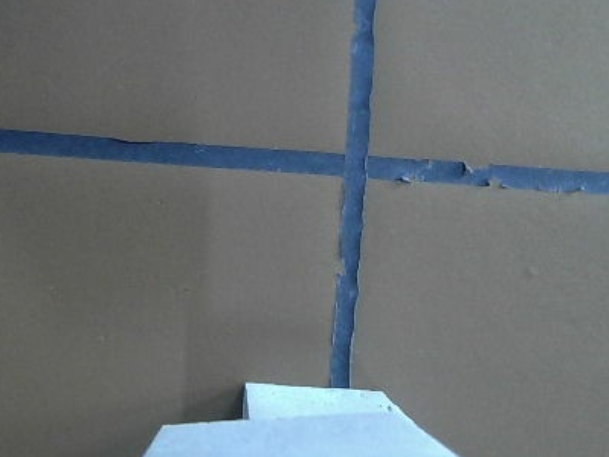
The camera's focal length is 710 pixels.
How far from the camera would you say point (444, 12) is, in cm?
Estimated at 31.4 centimetres.
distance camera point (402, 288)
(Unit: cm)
Its depth is about 31.3 centimetres.
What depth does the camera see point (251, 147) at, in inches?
Maybe 12.0 inches.
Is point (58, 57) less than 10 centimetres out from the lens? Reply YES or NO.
NO
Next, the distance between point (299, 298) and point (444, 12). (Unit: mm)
About 139 millimetres apart.
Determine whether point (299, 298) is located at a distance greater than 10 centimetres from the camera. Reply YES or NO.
YES
